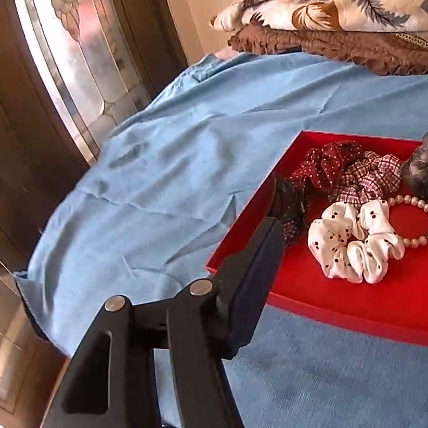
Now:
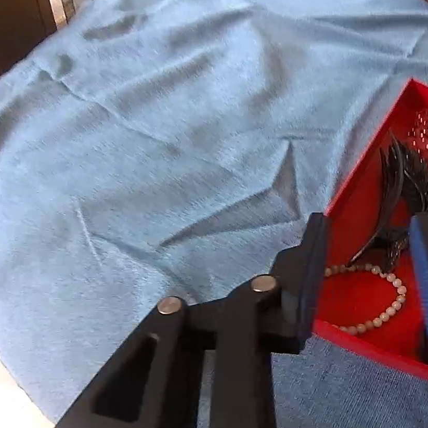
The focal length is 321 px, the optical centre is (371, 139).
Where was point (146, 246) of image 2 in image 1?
[158, 266]
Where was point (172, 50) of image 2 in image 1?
[165, 161]
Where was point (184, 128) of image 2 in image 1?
[176, 203]
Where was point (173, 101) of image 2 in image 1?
[169, 191]
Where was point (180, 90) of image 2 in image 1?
[173, 183]
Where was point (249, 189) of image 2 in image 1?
[209, 225]
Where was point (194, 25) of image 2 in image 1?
[175, 141]
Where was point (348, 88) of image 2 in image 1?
[271, 151]
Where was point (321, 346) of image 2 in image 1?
hidden
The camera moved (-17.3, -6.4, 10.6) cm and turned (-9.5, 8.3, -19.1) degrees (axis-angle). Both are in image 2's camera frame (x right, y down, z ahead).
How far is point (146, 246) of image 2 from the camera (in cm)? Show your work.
Match in image 1: (158, 266)
Lens distortion: too large to triangulate
Estimated depth: about 16.1 cm
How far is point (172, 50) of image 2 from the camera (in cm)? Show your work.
Match in image 1: (165, 161)
Lens distortion: too large to triangulate
Estimated depth: about 29.1 cm
